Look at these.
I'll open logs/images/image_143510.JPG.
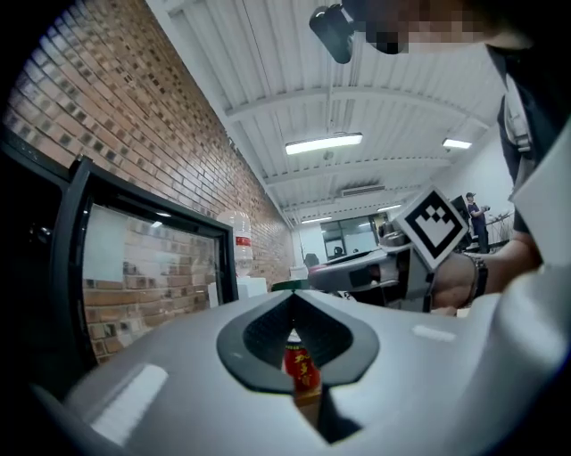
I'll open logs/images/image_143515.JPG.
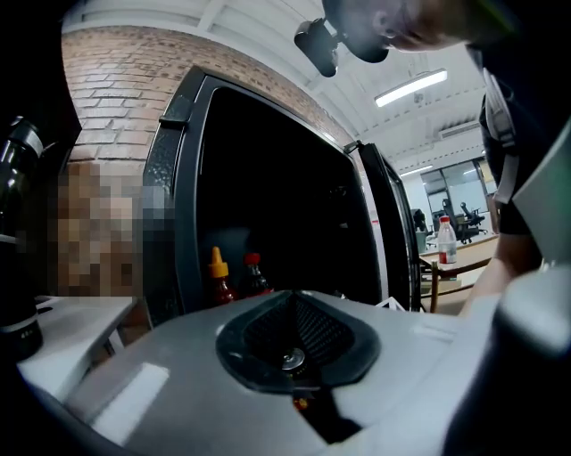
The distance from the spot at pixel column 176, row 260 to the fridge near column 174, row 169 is 0.05 meters.
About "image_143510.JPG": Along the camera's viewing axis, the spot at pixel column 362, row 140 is 2.18 meters out.
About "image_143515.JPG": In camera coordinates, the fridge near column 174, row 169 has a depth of 0.07 meters.
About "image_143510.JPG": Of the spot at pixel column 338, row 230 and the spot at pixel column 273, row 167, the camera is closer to the spot at pixel column 273, row 167.
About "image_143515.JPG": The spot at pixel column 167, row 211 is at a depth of 0.06 meters.
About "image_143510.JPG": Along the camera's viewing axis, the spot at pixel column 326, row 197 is 4.20 meters out.
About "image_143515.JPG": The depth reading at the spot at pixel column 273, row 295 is 0.10 meters.
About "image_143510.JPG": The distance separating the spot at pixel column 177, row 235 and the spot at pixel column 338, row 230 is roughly 4.39 meters.
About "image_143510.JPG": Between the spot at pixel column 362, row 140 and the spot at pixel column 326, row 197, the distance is 2.17 meters.
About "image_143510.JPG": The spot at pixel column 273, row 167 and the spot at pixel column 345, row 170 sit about 1.63 meters from each other.
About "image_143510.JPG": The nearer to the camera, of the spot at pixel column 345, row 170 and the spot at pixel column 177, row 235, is the spot at pixel column 177, row 235.
